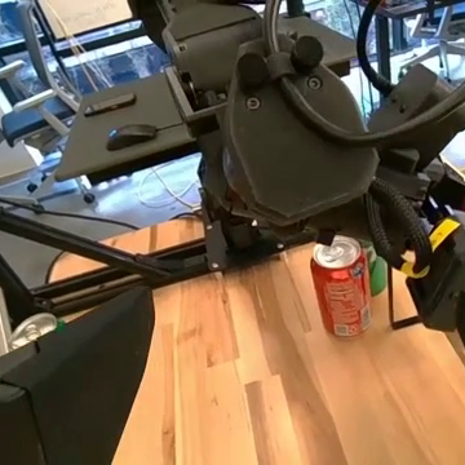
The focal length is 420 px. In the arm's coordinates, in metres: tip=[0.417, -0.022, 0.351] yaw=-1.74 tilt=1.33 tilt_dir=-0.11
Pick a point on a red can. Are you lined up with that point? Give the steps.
Red can: at (339, 258)
Where the gripper would land if lowered vertically: below the picture
Error right in the picture ≈ 0.011 m
Error up in the picture ≈ 0.287 m
Picture right, in the arm's axes = (cos(yaw), sin(yaw)) = (cos(-1.74), sin(-1.74)) = (-0.168, -0.986)
Picture up, in the arm's axes = (-sin(yaw), cos(yaw)) = (0.986, -0.168)
Move = error right × picture right + error up × picture up = 0.011 × (-0.168, -0.986) + 0.287 × (0.986, -0.168) = (0.281, -0.059) m
Target = tip + move = (0.417, -0.022) + (0.281, -0.059) = (0.698, -0.081) m
Length of the move = √(0.281² + (-0.059)²) = 0.287 m
Lined up (within 0.02 m)? 0.287 ≥ 0.02, so no
